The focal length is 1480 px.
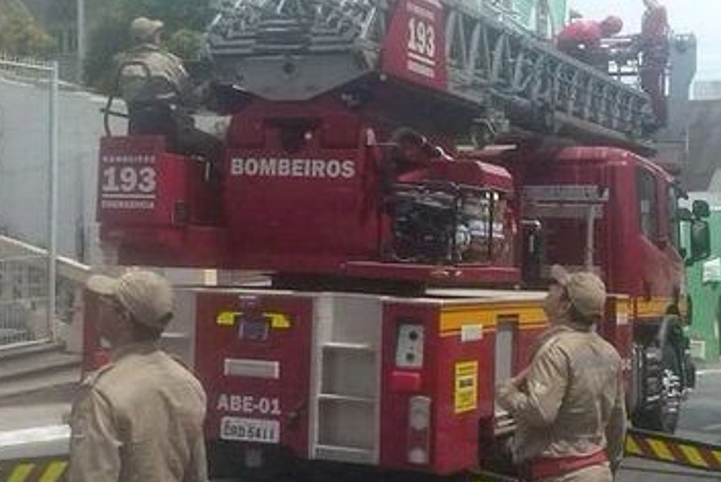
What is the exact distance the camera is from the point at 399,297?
9598 millimetres

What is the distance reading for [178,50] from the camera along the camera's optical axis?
26.5 metres

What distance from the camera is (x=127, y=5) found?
1204 inches

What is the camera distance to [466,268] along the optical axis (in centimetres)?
997

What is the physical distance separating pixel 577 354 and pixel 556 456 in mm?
427

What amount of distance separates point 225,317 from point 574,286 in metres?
3.59

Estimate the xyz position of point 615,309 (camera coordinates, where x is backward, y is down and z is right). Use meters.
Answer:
(-11.60, 0.54, 2.01)

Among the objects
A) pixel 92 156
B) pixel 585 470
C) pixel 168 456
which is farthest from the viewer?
pixel 92 156

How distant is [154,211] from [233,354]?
1085 millimetres

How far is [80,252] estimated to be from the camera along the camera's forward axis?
63.0ft

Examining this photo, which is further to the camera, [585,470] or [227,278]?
[227,278]

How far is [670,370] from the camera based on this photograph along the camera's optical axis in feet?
47.4

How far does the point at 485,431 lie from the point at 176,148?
278 centimetres

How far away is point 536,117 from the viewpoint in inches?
481

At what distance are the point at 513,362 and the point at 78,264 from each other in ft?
29.6

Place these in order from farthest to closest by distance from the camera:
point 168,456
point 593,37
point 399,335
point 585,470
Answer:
point 593,37
point 399,335
point 585,470
point 168,456

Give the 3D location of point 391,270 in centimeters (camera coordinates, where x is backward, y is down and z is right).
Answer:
(-950, 19, 20)

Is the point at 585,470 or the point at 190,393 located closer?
the point at 190,393

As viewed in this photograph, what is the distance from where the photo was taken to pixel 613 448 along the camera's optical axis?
674cm

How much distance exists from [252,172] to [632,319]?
4.34 metres

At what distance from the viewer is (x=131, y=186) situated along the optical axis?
973 cm

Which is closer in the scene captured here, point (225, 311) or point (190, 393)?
point (190, 393)

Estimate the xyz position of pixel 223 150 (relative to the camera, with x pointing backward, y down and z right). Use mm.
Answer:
(-10010, -617, -929)
